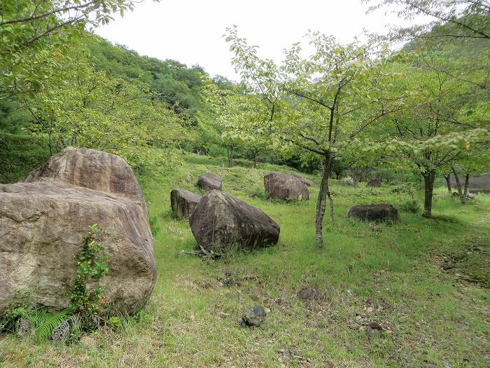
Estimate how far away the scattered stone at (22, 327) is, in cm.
344.4
